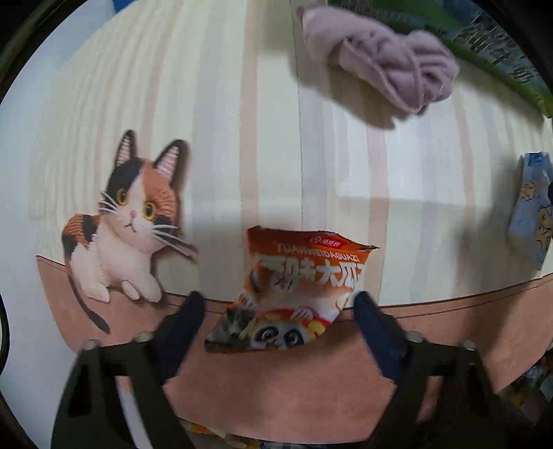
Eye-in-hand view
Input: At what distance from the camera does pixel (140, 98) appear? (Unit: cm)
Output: About 16.1 cm.
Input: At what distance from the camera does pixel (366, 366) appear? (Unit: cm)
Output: About 17.9 cm.
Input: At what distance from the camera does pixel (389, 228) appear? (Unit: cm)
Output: About 15.1 cm.
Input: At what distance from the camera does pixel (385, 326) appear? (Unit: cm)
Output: About 8.1 cm.
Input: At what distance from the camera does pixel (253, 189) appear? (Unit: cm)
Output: About 16.5 cm.
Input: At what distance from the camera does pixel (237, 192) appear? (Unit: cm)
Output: About 16.7 cm.
